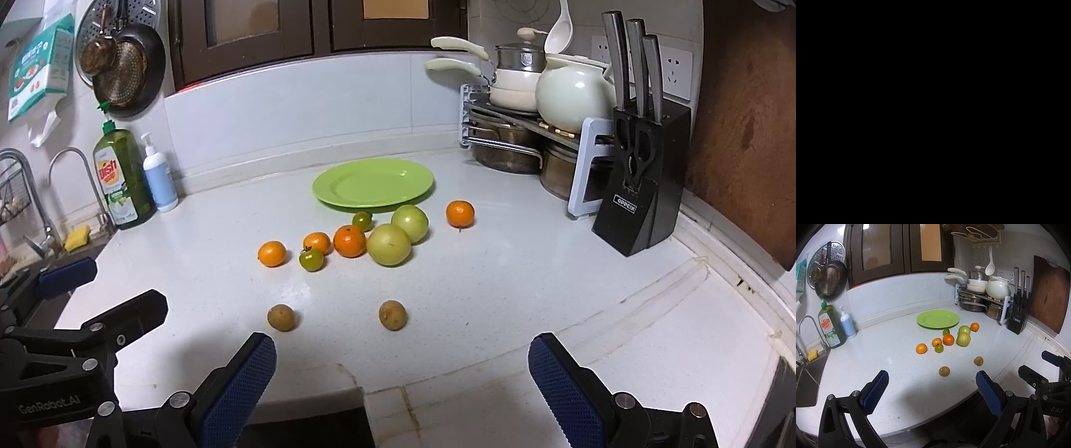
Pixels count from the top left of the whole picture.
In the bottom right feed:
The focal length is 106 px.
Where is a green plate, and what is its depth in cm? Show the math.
Position in the image: (938, 319)
Edges: (916, 319), (959, 319)
Size in pixels = 959 - 916 = 43 px
Actual size ~ 21.9 cm
Distance = focal length * actual size / size in pixels = 106 * 21.9 / 43 = 54.0 cm
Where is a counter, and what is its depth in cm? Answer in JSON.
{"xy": [882, 362], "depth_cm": 32.3}
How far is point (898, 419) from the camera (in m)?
0.176
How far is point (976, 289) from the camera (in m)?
0.571
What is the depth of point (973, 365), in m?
0.298
